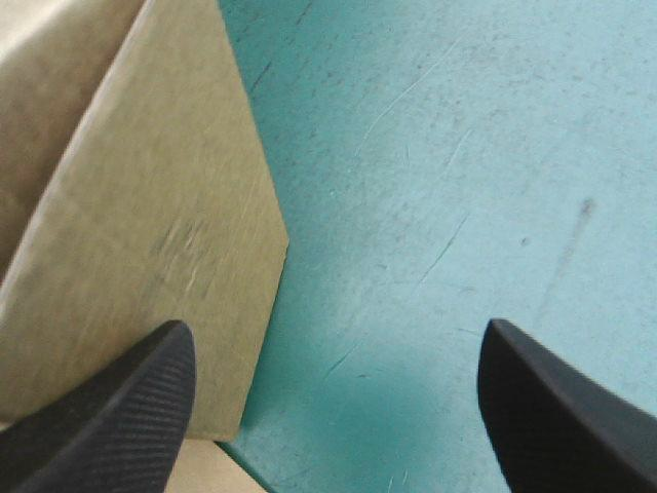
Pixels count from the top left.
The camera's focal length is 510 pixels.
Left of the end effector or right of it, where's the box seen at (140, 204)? Confirmed: left.
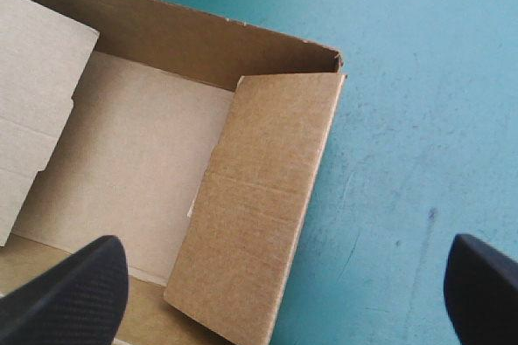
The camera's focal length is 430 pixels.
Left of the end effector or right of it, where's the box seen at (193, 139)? Confirmed: left.
